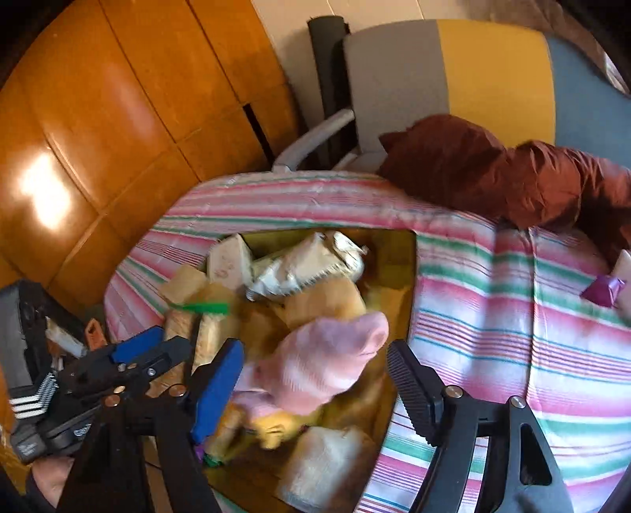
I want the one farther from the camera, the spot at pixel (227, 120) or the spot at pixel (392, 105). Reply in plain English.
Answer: The spot at pixel (227, 120), it's more distant.
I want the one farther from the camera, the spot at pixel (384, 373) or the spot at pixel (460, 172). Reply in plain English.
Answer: The spot at pixel (460, 172), it's more distant.
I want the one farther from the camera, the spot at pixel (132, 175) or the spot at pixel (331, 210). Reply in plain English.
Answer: The spot at pixel (132, 175), it's more distant.
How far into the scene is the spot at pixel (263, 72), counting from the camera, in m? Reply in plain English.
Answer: 0.895m from the camera.
